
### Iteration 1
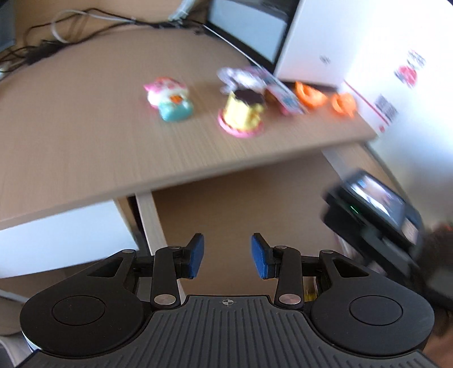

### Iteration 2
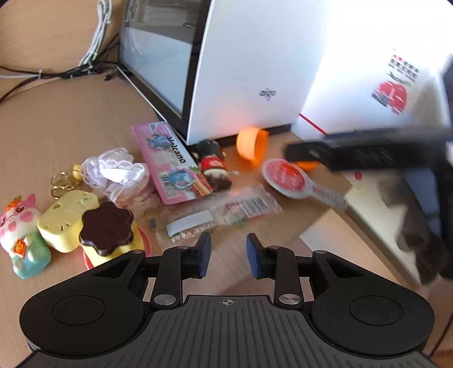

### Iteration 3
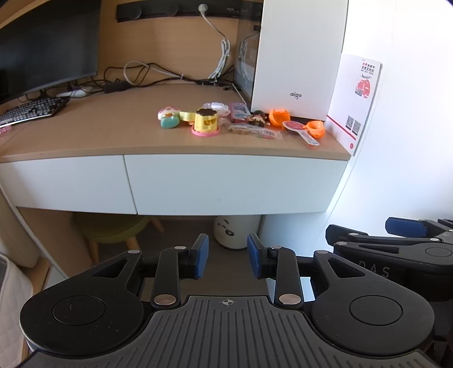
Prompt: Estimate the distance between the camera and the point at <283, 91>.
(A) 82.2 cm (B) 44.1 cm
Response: (B) 44.1 cm

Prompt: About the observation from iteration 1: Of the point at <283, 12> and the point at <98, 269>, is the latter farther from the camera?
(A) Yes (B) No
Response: (B) No

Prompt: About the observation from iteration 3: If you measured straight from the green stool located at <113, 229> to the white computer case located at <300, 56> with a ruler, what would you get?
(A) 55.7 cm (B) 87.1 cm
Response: (B) 87.1 cm

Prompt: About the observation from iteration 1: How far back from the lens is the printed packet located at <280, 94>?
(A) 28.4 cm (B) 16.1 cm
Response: (A) 28.4 cm

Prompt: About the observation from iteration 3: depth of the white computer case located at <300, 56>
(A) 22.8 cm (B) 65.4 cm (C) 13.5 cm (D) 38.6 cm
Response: (D) 38.6 cm

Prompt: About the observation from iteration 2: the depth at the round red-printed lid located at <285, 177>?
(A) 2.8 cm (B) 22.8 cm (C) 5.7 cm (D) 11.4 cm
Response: (B) 22.8 cm

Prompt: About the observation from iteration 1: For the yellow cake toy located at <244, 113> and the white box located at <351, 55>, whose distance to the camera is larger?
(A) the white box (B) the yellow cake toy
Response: (A) the white box

